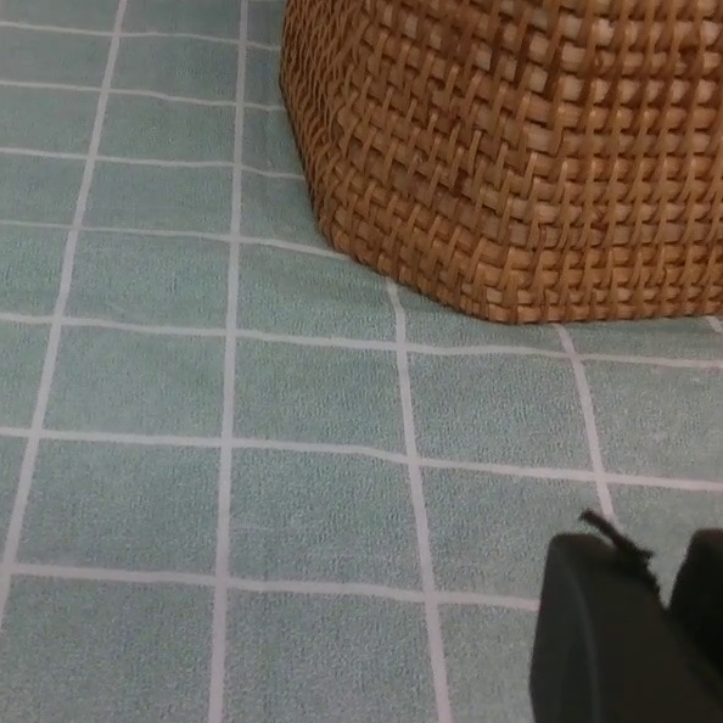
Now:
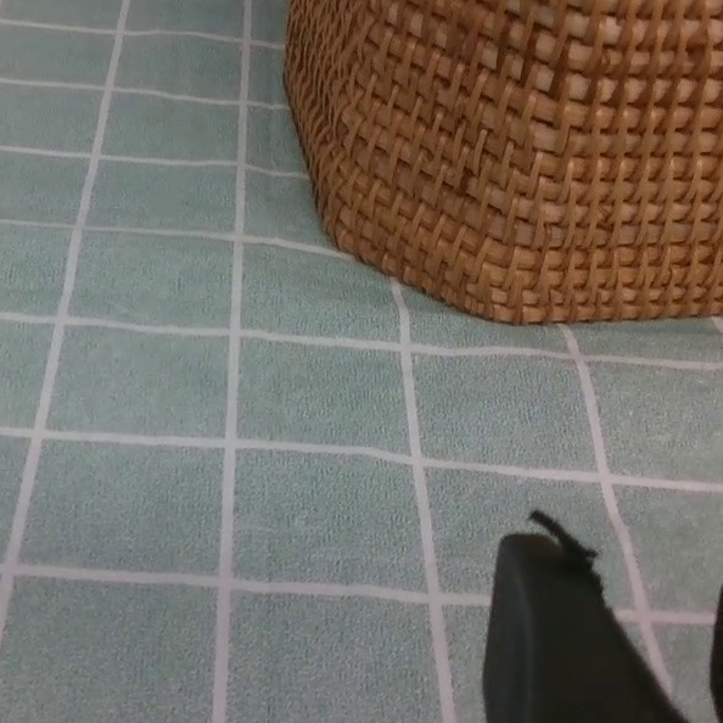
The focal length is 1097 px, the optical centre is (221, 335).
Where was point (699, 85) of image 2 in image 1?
[692, 86]
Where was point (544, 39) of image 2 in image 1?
[537, 40]
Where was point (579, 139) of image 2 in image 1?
[573, 139]
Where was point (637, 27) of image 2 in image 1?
[629, 28]
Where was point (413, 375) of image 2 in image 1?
[409, 374]
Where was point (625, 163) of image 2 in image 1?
[618, 163]
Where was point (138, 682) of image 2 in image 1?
[134, 680]
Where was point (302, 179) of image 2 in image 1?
[298, 180]
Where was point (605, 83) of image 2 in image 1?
[598, 84]
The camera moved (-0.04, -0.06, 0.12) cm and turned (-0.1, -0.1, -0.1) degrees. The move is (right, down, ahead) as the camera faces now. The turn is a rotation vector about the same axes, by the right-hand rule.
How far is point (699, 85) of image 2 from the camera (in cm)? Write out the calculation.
Match in image 1: (692, 86)
Lens distortion: small
Corrected for the turn = (692, 86) rotated by (0.1, 0.1, 0.1) degrees = (695, 85)
Disparity in x = 695 − 699 = -4 px, too small to triangulate
Depth ≈ 26.8 cm
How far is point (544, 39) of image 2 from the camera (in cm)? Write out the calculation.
Match in image 1: (537, 40)
Lens distortion: small
Corrected for the turn = (537, 40) rotated by (0.1, 0.1, 0.1) degrees = (540, 38)
Disparity in x = 540 − 544 = -4 px, too small to triangulate
Depth ≈ 26.0 cm
